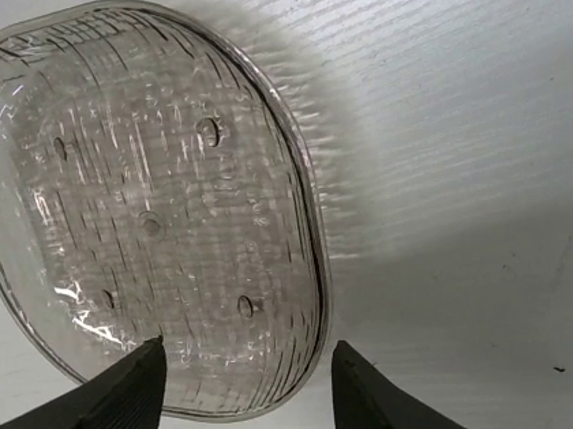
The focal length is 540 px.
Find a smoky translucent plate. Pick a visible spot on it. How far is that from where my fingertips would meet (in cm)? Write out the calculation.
Where the fingertips would meet: pixel (247, 353), depth ~ 14.9 cm
Smoky translucent plate: pixel (131, 162), depth ~ 19.4 cm
Ahead = object depth - fingertip depth = 19.4 - 14.9 = 4.5 cm
Right of the fingertips ~ -4.4 cm
Down from the fingertips ~ -6.4 cm
Total distance = sqrt(ahead**2 + right**2 + down**2) = sqrt(4.5**2 + (-4.4)**2 + (-6.4)**2) = 9.0 cm
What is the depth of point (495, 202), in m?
0.15
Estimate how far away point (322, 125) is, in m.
0.16
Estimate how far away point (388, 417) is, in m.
0.09
